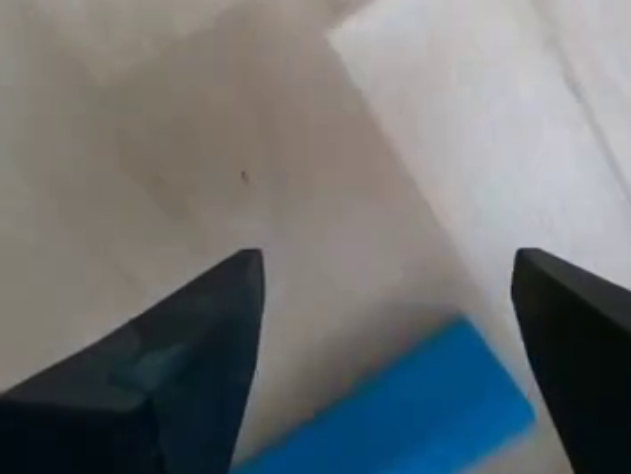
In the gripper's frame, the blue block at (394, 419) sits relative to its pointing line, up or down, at 49 mm down.
